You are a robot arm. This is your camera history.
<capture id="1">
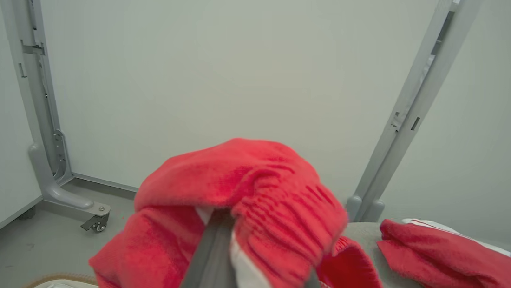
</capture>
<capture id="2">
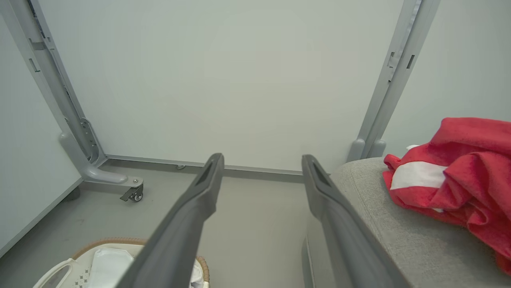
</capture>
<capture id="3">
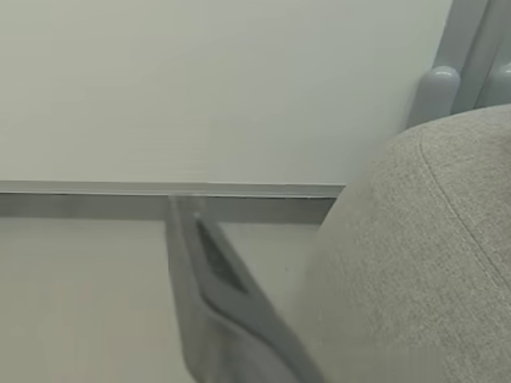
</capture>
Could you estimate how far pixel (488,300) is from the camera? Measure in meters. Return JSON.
{"value_m": 0.327}
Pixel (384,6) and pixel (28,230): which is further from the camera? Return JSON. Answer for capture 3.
{"value": "pixel (28,230)"}
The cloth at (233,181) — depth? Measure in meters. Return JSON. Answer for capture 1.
{"value_m": 0.078}
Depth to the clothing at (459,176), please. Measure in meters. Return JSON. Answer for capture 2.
{"value_m": 0.186}
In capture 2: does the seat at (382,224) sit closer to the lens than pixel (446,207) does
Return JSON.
{"value": false}
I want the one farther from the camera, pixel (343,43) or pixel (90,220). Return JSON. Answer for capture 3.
{"value": "pixel (90,220)"}
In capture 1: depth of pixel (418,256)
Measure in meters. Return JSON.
{"value_m": 0.297}
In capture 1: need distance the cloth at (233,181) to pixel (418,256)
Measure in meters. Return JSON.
{"value_m": 0.337}
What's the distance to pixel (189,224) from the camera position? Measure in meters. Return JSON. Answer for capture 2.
{"value_m": 0.070}
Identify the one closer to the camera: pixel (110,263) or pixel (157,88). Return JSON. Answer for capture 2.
{"value": "pixel (110,263)"}
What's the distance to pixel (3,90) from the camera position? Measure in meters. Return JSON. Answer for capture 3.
{"value_m": 0.638}
